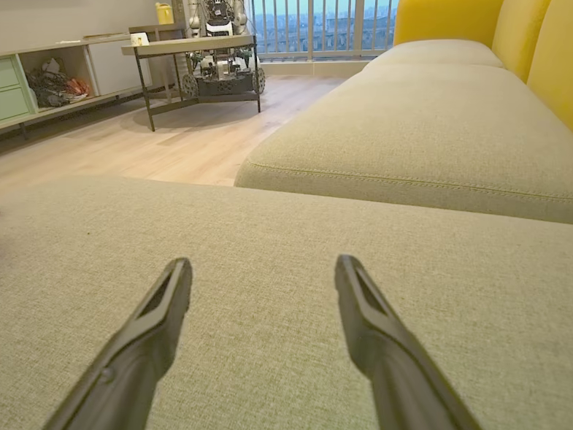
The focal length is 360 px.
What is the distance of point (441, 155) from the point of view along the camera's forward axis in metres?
0.556

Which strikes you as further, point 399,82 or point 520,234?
point 399,82

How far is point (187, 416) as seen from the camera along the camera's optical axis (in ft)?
0.539

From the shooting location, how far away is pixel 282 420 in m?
0.162

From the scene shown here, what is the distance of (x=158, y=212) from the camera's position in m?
0.349

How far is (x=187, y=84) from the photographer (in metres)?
2.608

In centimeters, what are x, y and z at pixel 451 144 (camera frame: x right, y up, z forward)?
(25.5, 10.9, 57.8)

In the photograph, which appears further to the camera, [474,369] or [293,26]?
[293,26]

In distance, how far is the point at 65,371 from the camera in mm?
187

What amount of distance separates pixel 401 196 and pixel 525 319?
34.5 centimetres

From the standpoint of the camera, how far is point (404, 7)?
2170mm

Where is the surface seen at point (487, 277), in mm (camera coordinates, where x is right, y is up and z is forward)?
(130, -41, 246)

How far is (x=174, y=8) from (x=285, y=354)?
3.317 meters

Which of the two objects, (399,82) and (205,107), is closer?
(399,82)

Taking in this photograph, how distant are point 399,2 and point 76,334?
2.541 metres

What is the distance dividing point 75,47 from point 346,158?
219.9 centimetres

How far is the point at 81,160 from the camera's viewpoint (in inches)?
65.37

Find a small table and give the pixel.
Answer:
(187, 47)
